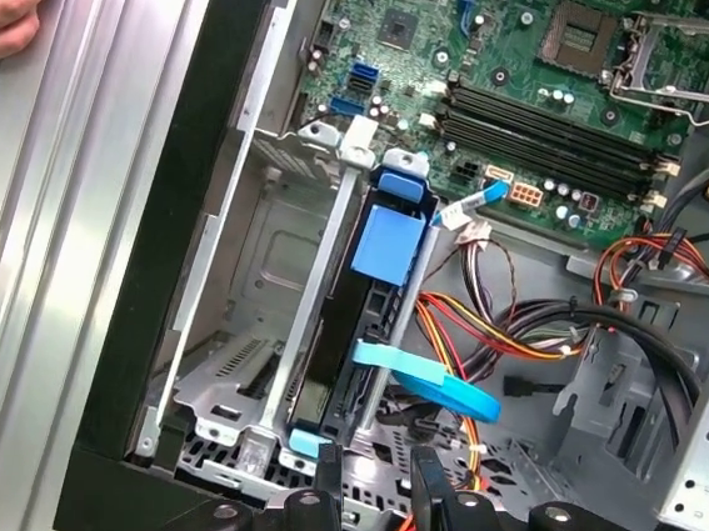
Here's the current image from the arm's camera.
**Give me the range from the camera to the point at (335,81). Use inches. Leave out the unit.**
13

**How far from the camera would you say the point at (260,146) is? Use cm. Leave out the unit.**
24

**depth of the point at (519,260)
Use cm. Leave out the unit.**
34

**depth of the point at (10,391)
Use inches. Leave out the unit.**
14

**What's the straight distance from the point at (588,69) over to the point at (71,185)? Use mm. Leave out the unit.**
357

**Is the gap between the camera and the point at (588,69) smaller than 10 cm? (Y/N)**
N

